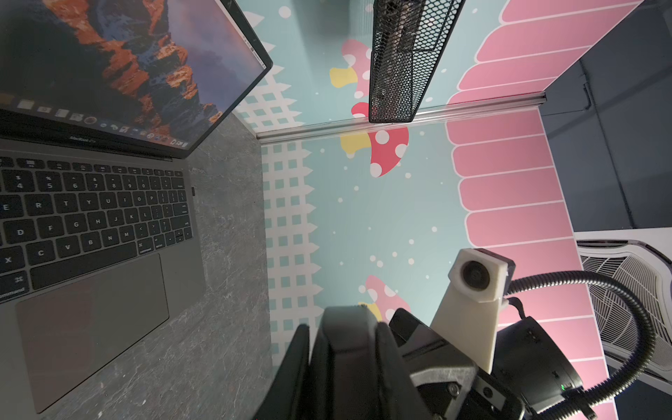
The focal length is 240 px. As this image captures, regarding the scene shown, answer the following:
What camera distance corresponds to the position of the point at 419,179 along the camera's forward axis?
0.772 meters

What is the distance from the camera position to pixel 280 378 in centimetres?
6.2

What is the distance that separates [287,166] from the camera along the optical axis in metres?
0.811

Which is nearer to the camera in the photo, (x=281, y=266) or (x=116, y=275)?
(x=116, y=275)

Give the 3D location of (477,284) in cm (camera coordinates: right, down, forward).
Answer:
(11.3, 6.1, 19.1)

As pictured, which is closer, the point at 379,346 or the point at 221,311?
the point at 379,346

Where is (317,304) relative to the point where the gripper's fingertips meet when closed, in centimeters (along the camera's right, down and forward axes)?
(-6.6, 24.2, 63.2)

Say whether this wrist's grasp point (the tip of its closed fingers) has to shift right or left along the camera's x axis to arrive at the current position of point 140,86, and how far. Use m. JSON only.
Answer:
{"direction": "left", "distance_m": 0.201}

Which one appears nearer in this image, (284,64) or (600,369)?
(284,64)

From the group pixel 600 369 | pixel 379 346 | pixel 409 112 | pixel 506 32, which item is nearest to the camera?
pixel 379 346

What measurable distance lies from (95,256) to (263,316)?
0.468m

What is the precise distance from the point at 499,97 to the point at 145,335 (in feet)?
3.373

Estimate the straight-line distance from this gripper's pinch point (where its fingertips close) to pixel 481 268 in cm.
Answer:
15.1

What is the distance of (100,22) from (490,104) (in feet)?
3.021

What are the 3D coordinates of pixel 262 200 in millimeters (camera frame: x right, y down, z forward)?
(-237, -10, 723)

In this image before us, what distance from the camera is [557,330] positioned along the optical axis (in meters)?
0.665

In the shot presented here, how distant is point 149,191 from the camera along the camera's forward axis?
1.018 feet

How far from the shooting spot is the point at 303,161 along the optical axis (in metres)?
0.810

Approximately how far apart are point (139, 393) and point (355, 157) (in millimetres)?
698

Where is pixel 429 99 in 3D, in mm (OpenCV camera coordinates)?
(285, -308, 737)

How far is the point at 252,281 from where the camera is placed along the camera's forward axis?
0.597 metres

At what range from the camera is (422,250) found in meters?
0.734

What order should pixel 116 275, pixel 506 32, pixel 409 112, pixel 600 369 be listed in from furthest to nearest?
1. pixel 600 369
2. pixel 506 32
3. pixel 409 112
4. pixel 116 275

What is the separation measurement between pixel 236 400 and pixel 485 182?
2.794 ft

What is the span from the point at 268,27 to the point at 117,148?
12.76 inches

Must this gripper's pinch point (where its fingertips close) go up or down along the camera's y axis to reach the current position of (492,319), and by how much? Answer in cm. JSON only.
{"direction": "down", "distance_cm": 3.3}

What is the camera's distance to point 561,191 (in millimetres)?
733
